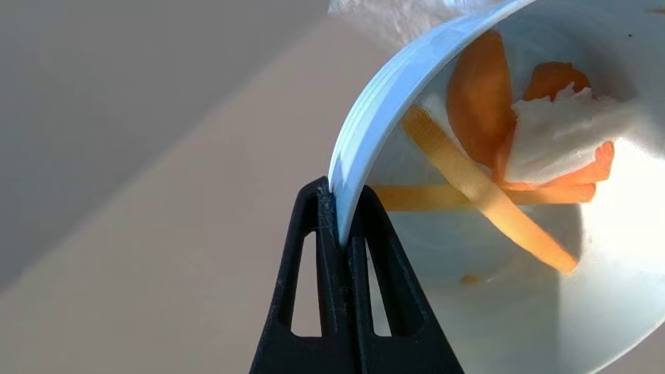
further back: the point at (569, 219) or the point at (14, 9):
the point at (14, 9)
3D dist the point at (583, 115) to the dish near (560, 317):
2.6in
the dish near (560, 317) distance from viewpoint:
6.3in
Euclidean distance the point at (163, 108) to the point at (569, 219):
8.6in
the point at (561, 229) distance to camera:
6.6in
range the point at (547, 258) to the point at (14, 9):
11.7in
